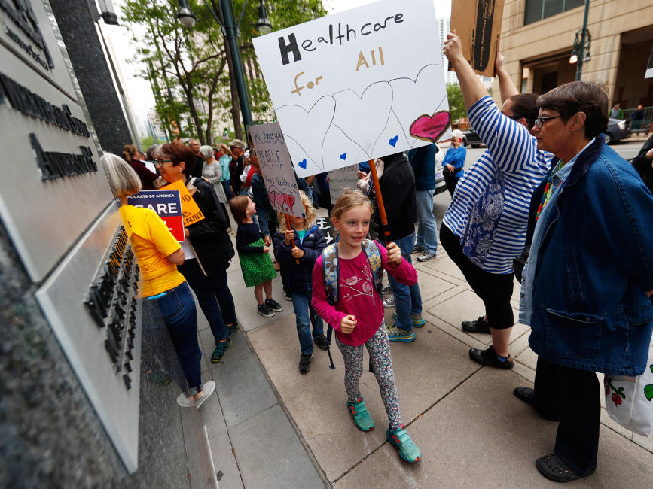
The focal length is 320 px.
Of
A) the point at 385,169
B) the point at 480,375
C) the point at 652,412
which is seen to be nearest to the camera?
the point at 652,412

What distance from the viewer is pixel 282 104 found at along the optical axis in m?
2.09

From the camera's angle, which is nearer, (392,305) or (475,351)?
(475,351)

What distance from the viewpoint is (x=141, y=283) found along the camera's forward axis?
1733mm

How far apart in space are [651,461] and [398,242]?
92.8 inches

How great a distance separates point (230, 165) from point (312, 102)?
7668 mm

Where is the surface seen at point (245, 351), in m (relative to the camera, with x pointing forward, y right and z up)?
(3.48, -0.87, -1.16)

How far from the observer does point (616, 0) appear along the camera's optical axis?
1817 cm

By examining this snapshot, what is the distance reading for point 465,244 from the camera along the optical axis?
8.10 feet

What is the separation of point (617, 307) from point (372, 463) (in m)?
1.72

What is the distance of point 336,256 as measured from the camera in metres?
2.07

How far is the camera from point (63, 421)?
0.56 meters

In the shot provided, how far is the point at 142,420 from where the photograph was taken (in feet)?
3.26

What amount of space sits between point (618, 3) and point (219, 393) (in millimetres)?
28387

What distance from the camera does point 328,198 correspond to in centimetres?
548

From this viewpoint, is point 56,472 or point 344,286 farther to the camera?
point 344,286

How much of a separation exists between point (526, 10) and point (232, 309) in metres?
30.0

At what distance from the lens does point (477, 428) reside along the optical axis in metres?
2.23

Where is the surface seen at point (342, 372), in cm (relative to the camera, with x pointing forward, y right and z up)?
(297, 15, -120)

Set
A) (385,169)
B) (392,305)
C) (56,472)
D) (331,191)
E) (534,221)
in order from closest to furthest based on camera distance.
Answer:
(56,472) < (534,221) < (385,169) < (392,305) < (331,191)

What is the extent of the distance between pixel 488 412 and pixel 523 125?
6.80ft

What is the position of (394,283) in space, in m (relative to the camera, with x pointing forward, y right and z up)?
(3.08, 0.67, -0.39)
